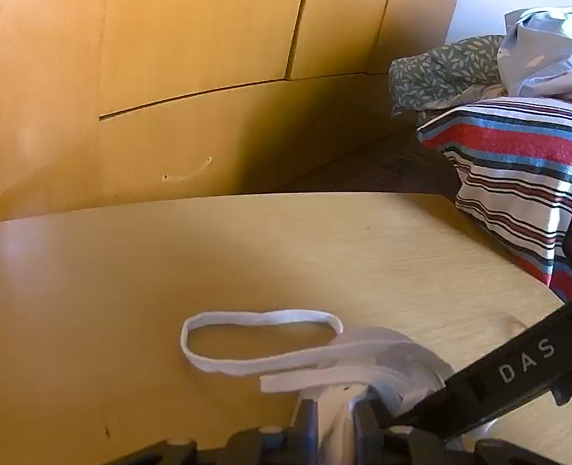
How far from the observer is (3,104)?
1.174 feet

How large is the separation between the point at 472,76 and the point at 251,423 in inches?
35.21

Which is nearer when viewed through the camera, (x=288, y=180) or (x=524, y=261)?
(x=524, y=261)

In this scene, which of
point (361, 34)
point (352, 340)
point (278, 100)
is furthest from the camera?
point (361, 34)

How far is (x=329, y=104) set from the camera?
1.00 m

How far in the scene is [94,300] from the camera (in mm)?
311

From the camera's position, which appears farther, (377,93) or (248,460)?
(377,93)

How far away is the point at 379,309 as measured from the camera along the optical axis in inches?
14.08

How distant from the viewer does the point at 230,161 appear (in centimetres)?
76.7

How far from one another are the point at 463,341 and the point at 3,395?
368 mm

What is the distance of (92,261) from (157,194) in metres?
0.29

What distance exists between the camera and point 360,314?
0.35 m

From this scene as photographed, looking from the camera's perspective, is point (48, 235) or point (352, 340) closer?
point (352, 340)

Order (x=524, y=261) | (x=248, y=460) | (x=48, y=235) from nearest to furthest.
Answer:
(x=248, y=460) < (x=48, y=235) < (x=524, y=261)

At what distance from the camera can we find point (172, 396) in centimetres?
24.8

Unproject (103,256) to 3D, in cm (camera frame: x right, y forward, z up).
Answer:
(-16.5, 35.9, -1.6)

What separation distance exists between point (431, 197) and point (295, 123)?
0.40 m

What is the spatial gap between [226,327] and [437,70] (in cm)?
85.5

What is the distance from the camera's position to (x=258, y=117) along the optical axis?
77.8cm

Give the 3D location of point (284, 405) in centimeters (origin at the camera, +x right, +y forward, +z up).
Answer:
(-0.2, 25.5, -11.0)

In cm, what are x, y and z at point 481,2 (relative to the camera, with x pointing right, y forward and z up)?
(80.8, 153.6, 106.8)

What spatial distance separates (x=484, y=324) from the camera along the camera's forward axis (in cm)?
36.3

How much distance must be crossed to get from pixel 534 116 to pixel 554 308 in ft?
0.76
